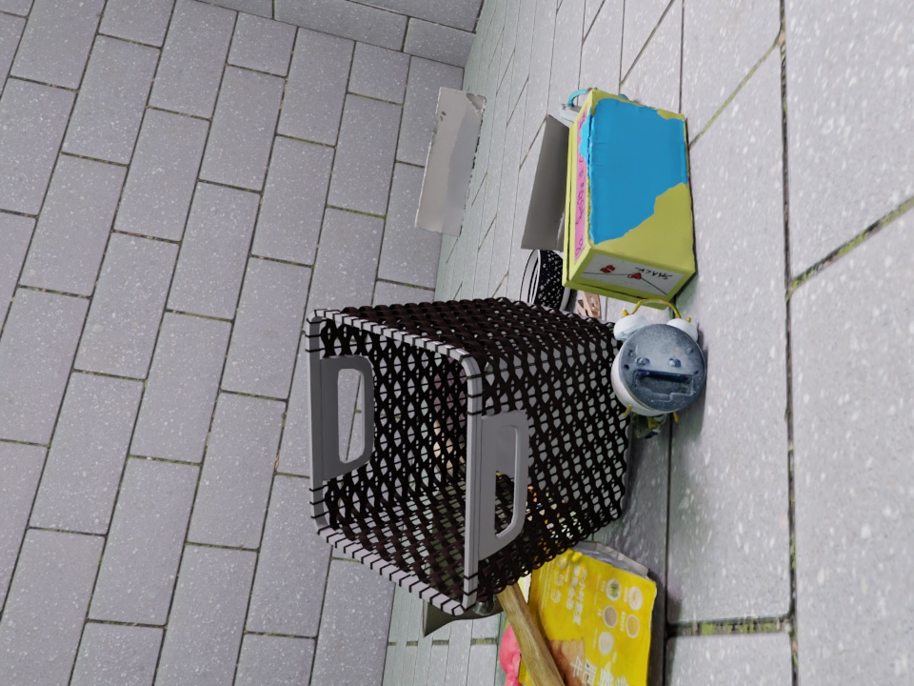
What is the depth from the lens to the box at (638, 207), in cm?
93.0
